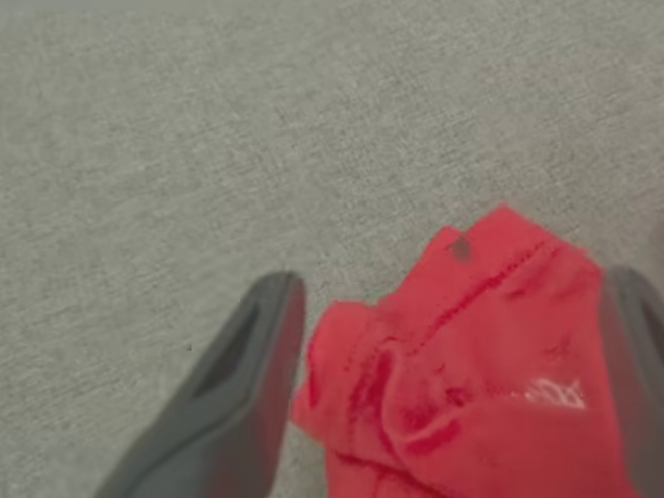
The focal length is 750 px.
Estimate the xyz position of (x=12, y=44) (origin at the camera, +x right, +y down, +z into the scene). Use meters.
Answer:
(-0.118, -0.077, 0.302)

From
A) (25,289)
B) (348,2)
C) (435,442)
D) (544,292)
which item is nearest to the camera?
(435,442)

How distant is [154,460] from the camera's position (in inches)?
2.97

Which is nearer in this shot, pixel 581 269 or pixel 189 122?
pixel 581 269

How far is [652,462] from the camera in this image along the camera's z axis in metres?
0.077

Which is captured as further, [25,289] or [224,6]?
[224,6]

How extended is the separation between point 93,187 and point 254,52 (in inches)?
2.89

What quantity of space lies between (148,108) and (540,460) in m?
0.184

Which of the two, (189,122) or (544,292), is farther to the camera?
(189,122)

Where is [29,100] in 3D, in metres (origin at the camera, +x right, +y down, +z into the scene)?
(-0.103, -0.051, 0.277)

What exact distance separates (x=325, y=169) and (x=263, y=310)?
0.147 meters

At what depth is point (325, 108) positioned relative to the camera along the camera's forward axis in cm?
25.3

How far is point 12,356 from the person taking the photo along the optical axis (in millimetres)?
219

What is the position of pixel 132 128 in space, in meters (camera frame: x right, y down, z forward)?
(-0.065, -0.040, 0.260)

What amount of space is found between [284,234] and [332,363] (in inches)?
2.46

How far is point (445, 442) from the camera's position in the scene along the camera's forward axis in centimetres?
15.1

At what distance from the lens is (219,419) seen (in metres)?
0.079

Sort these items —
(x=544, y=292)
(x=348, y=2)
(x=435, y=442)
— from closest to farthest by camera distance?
(x=435, y=442), (x=544, y=292), (x=348, y=2)

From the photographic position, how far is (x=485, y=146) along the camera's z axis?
9.18 inches

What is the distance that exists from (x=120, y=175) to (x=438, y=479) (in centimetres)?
14.9

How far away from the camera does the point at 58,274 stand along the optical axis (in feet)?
0.761

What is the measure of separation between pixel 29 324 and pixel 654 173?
18.8 centimetres

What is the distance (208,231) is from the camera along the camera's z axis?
23.1cm
